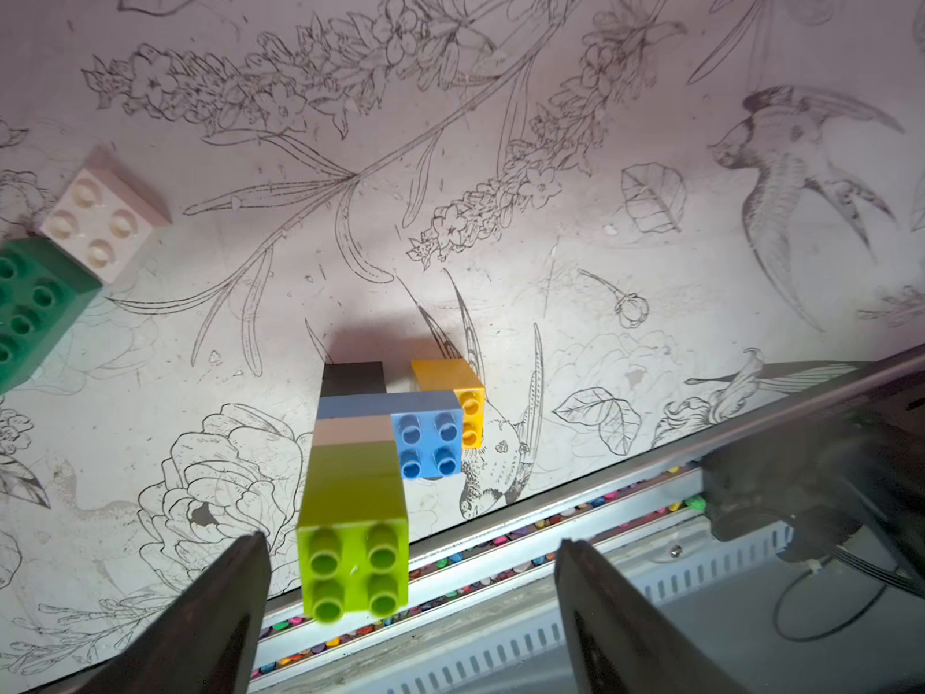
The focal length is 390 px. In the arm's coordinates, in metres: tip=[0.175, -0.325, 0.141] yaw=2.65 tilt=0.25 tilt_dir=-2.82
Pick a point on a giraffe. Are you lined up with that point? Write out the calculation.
Giraffe: at (354, 481)
Where the gripper would land: (400, 480)
Gap right in the picture ≈ -0.015 m
Gap up in the picture ≈ 0.000 m
Picture right, in the arm's axes = (cos(yaw), sin(yaw)) = (cos(2.65), sin(2.65)) = (-0.882, 0.472)
Picture up, in the arm's axes = (-sin(yaw), cos(yaw)) = (-0.472, -0.882)
Move = gap right × picture right + gap up × picture up = -0.015 × (-0.882, 0.472) + 0.000 × (-0.472, -0.882) = (0.013, -0.007) m
Goal = tip + move = (0.175, -0.325) + (0.013, -0.007) = (0.188, -0.332) m
Length of the move = √(0.013² + (-0.007)²) = 0.015 m
Lined up (within 0.02 m)? 0.015 < 0.02, so yes
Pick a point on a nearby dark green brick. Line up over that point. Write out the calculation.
Nearby dark green brick: at (7, 313)
Where the gripper would land: (400, 480)
Gap right in the picture ≈ -0.160 m
Gap up in the picture ≈ 0.039 m
Picture right, in the arm's axes = (cos(yaw), sin(yaw)) = (cos(2.65), sin(2.65)) = (-0.882, 0.472)
Picture up, in the arm's axes = (-sin(yaw), cos(yaw)) = (-0.472, -0.882)
Move = gap right × picture right + gap up × picture up = -0.160 × (-0.882, 0.472) + 0.039 × (-0.472, -0.882) = (0.123, -0.110) m
Goal = tip + move = (0.175, -0.325) + (0.123, -0.110) = (0.298, -0.435) m
Length of the move = √(0.123² + (-0.110)²) = 0.165 m
Already lined up (within 0.02 m)? 0.165 ≥ 0.02, so no
